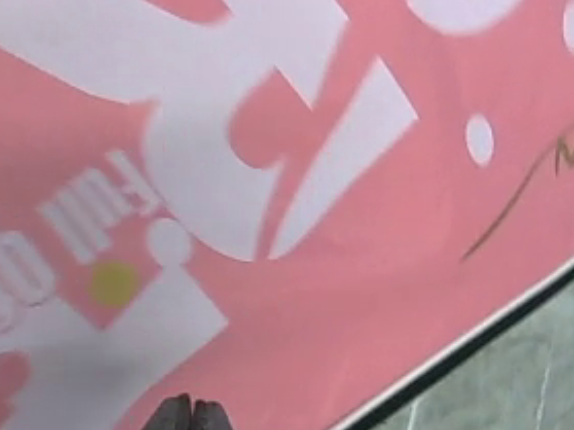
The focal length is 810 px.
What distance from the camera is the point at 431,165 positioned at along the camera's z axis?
0.256 metres

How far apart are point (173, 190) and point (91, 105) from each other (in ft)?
0.101

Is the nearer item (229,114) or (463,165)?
(229,114)

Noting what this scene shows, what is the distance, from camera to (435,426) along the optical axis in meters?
0.314

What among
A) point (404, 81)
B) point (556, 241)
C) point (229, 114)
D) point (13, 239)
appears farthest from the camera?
point (556, 241)

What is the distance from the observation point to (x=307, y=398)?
0.808 feet

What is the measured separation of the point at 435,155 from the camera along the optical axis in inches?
10.07

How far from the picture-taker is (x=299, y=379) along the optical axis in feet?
0.800

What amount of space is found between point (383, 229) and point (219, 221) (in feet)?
0.182

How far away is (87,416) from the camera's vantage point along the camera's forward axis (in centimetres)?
21.5

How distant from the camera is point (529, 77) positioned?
27.5 cm

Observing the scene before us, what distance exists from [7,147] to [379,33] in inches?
4.30

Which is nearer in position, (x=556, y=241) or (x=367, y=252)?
(x=367, y=252)

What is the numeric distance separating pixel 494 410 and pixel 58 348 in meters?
0.199

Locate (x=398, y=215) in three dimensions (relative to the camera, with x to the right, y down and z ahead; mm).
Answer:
(34, 1, 254)

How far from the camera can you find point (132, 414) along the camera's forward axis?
0.221 meters

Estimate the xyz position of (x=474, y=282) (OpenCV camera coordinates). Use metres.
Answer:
(0.062, 0.023, 0.272)

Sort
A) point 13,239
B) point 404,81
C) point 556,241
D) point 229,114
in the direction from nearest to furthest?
point 13,239, point 229,114, point 404,81, point 556,241

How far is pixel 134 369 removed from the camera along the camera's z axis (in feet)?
0.718

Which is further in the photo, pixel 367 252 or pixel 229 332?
pixel 367 252

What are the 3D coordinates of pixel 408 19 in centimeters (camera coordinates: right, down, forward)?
(3.4, -5.5, 24.4)

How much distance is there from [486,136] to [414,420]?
0.368ft

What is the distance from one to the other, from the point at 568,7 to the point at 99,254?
180mm
